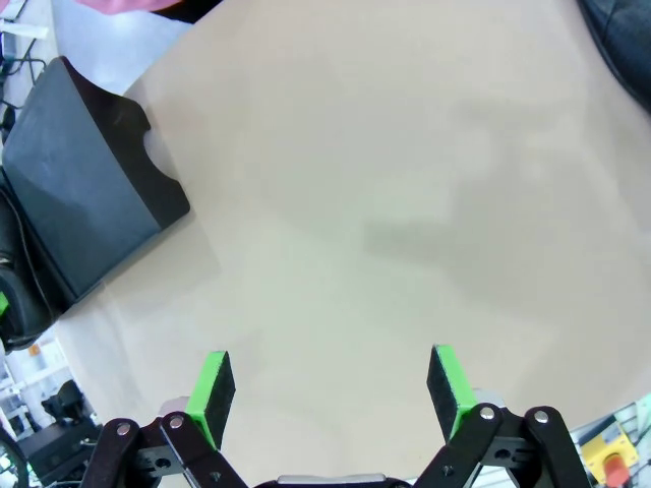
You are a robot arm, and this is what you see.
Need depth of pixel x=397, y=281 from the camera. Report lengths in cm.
33.9 cm
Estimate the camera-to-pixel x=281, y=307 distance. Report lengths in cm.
38.8 cm
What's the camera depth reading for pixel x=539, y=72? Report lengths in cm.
25.6 cm
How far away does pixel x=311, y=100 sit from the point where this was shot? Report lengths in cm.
33.2 cm
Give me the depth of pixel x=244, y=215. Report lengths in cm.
38.1 cm
